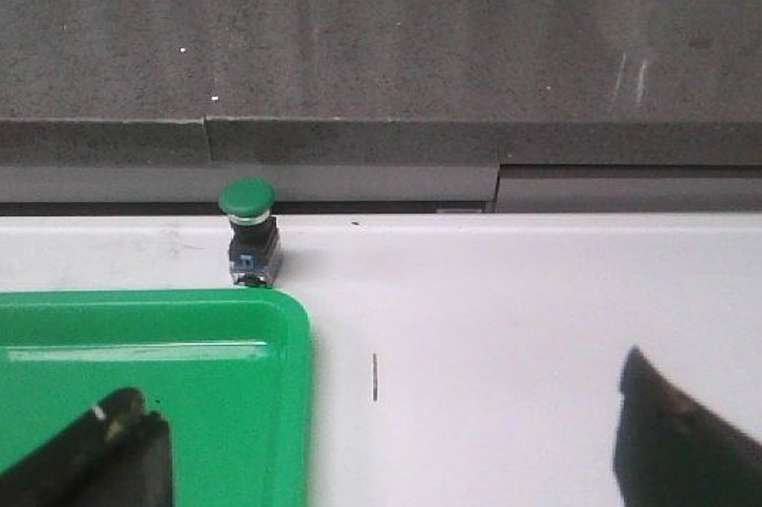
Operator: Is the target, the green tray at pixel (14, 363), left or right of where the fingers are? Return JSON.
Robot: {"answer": "left"}
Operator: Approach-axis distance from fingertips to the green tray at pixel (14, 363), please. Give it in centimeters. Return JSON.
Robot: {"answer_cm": 30.4}
